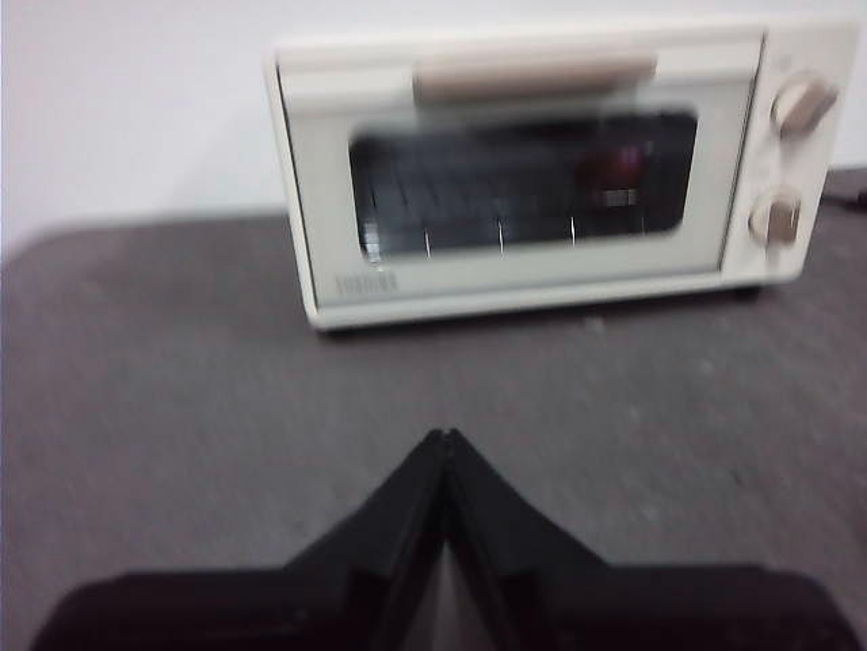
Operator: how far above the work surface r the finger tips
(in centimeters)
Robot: I'd estimate 14.2 cm.
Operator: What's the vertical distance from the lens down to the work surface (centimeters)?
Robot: It's 22.7 cm up.
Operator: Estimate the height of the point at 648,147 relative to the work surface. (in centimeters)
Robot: It's 13.2 cm up.
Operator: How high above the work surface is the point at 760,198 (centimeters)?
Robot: Its height is 9.4 cm.
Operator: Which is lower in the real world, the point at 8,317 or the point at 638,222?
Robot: The point at 8,317 is lower.
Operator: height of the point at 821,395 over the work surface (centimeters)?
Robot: It's 0.0 cm up.
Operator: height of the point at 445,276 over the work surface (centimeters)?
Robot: It's 5.4 cm up.
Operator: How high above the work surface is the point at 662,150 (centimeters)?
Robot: It's 13.0 cm up.
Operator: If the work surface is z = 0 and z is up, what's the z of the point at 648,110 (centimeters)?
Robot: It's 15.6 cm up.
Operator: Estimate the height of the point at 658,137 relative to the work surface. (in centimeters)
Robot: It's 13.9 cm up.
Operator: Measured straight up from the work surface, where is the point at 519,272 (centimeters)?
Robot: It's 5.1 cm up.
